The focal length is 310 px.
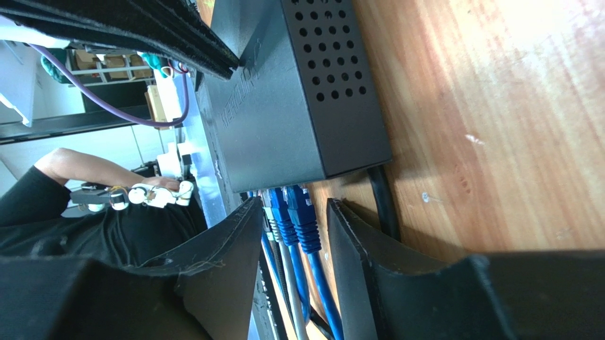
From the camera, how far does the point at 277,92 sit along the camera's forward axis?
10.5cm

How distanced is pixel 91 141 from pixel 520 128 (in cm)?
481.9

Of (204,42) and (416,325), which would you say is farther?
(204,42)

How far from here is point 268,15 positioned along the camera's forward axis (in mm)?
98

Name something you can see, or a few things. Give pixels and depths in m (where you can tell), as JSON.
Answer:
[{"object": "thick black cable", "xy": [382, 202]}, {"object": "switch", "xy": [298, 92], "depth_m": 0.091}]

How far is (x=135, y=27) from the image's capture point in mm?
97

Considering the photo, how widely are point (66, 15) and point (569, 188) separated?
0.425 feet

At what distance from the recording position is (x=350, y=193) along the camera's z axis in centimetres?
13.7

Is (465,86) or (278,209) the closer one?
(465,86)

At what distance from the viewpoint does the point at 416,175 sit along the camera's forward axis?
0.321 ft

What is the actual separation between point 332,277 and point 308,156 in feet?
0.34

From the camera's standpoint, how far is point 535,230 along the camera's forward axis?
6.8 centimetres

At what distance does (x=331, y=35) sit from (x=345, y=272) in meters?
0.07

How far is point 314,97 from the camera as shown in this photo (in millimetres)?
89

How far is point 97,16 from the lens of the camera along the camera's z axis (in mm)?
88

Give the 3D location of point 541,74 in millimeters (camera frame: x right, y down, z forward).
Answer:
(49, -19, 60)

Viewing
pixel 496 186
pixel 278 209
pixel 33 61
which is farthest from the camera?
pixel 33 61

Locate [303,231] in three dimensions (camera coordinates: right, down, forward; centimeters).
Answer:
(0.2, 2.8, 13.8)
